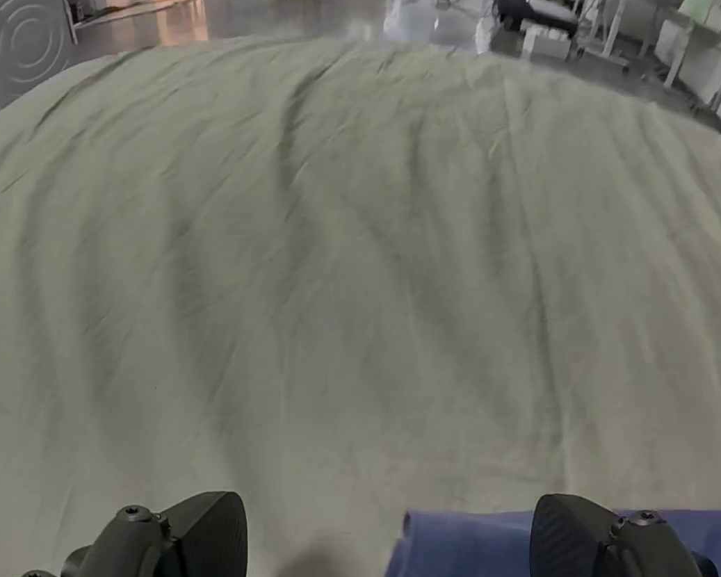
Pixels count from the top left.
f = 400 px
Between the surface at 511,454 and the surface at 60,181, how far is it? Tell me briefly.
Around 385 millimeters.
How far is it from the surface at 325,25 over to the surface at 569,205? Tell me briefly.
About 3231 millimeters.
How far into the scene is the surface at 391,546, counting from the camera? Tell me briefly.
117 millimeters from the camera.
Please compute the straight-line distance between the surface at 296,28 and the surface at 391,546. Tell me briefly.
Around 3369 millimeters.
